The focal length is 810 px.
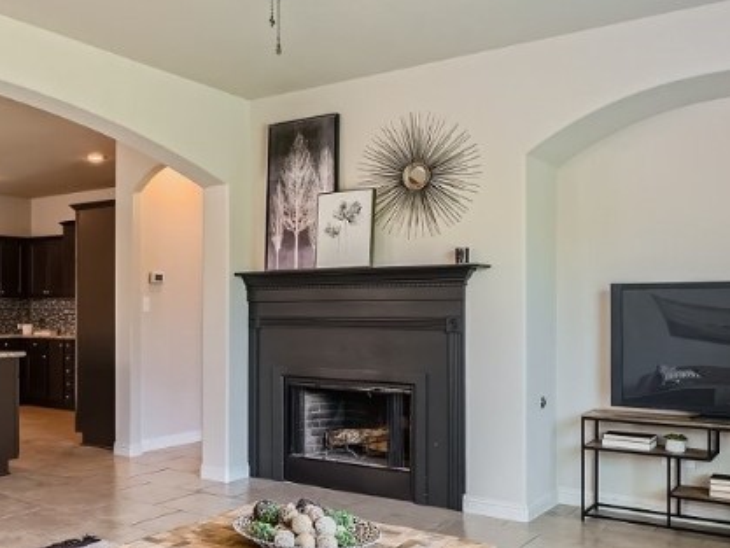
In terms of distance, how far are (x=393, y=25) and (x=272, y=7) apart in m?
0.71

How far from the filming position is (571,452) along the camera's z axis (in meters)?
5.17

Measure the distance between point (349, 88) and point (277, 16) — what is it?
135 centimetres

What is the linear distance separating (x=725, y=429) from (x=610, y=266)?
1.08m

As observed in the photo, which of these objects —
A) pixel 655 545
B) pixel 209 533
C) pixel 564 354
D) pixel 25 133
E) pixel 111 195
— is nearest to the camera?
pixel 209 533

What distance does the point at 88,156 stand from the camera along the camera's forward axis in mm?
7221

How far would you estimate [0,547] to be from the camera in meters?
3.60

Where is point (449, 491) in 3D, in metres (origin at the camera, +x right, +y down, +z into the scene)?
(0.43, 1.27, 4.91)

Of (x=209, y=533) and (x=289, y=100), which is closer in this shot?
(x=209, y=533)

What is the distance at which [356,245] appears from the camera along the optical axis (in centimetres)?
518

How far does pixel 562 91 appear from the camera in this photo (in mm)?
4715

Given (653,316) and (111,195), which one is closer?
(653,316)

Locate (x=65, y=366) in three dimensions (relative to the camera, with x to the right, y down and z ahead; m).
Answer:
(-3.51, 1.08, 8.90)

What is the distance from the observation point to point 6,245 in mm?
9325

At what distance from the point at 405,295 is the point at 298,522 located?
110 inches

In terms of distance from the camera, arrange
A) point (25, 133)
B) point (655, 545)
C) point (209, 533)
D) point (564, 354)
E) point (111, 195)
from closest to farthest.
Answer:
1. point (209, 533)
2. point (655, 545)
3. point (564, 354)
4. point (25, 133)
5. point (111, 195)

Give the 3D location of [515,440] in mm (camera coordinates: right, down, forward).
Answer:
(768, 938, 4805)

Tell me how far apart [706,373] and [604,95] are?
5.10 ft

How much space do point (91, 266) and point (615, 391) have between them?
4.25 metres

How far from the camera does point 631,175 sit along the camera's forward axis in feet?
16.8

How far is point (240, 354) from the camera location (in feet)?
18.2

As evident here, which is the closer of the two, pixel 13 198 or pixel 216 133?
pixel 216 133

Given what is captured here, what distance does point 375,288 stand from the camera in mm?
5074
